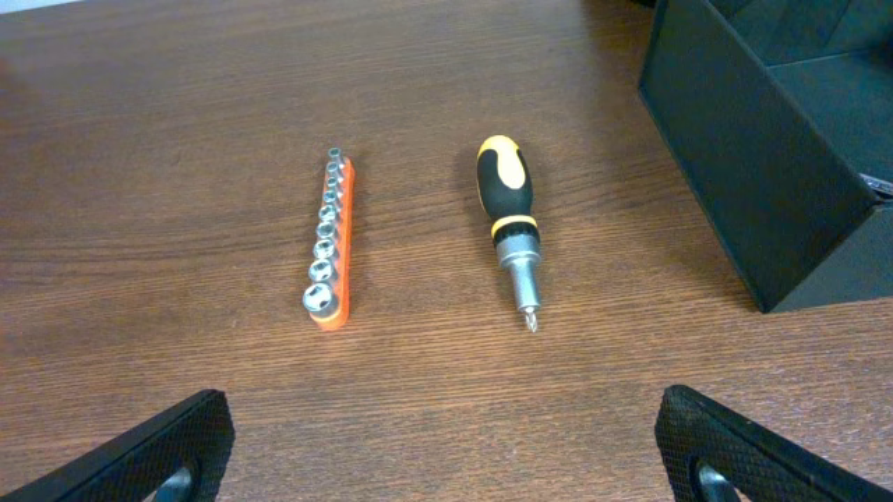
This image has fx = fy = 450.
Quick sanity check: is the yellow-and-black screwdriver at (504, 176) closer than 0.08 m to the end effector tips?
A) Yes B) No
B)
